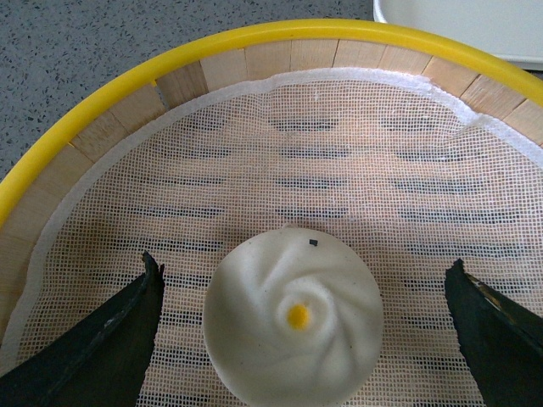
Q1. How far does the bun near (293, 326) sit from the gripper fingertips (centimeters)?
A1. 1.7

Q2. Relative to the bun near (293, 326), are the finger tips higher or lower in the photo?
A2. higher

